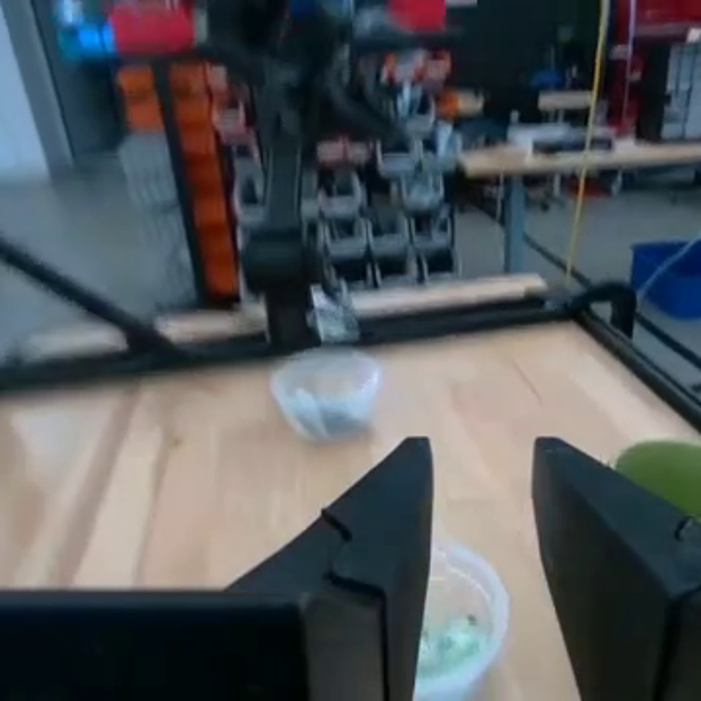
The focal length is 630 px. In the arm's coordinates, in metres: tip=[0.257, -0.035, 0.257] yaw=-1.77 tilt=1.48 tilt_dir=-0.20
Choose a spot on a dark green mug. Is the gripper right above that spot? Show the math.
Dark green mug: pixel (692, 485)
Spot straight below the gripper: below the picture
Offset right in the picture ~ 0.151 m
Offset up in the picture ~ 0.228 m
Picture right, in the arm's axes = (cos(yaw), sin(yaw)) = (cos(-1.77), sin(-1.77)) = (-0.198, -0.980)
Picture up, in the arm's axes = (-sin(yaw), cos(yaw)) = (0.980, -0.198)
Move = offset right * picture right + offset up * picture up = 0.151 * (-0.198, -0.980) + 0.228 * (0.980, -0.198) = (0.194, -0.193) m
Target = tip + move = (0.257, -0.035) + (0.194, -0.193) = (0.451, -0.228) m
Distance to move = sqrt(0.194**2 + (-0.193)**2) = 0.274 m
Lined up (within 0.02 m)? 0.274 >= 0.02, so no
